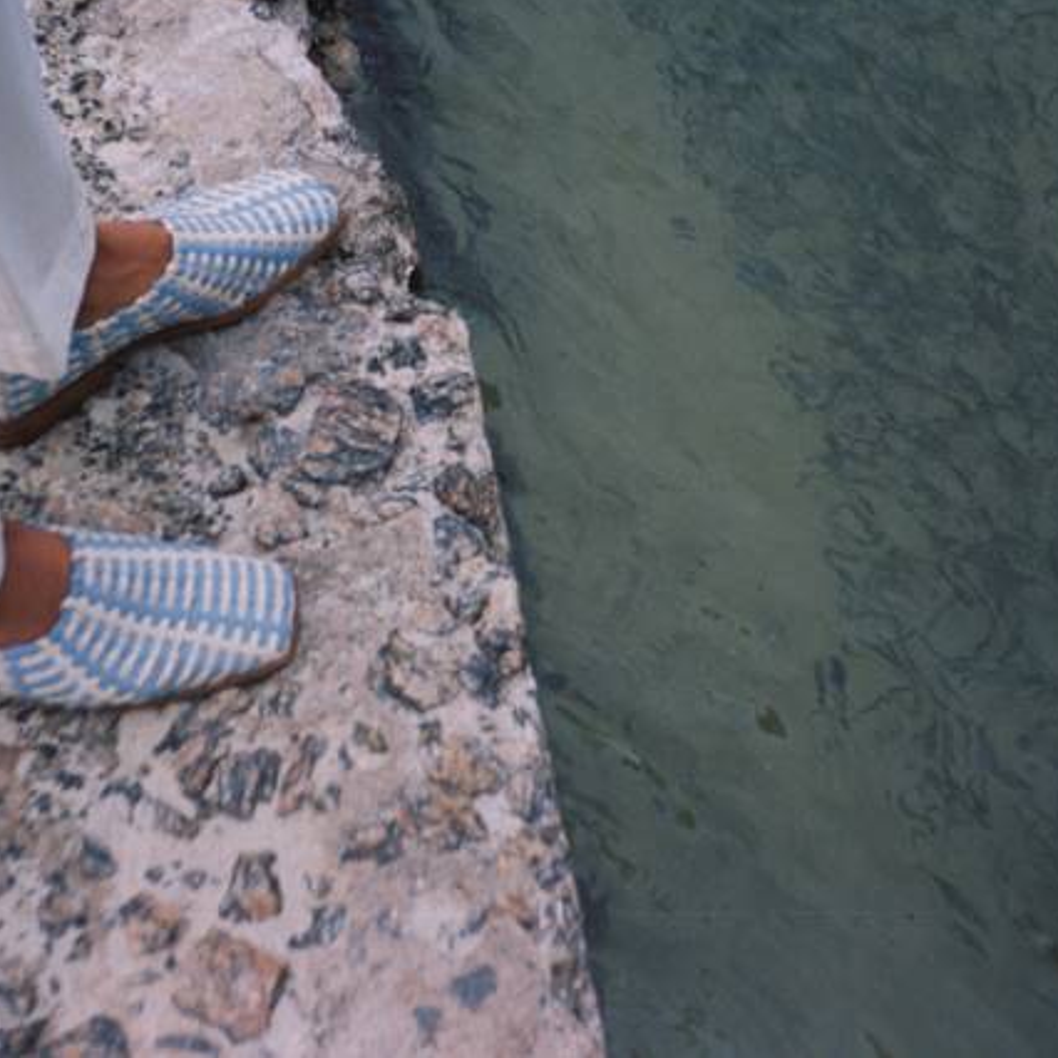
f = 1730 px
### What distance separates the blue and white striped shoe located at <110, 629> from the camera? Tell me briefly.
Depth: 89.8 cm.

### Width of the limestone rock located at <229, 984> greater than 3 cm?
yes

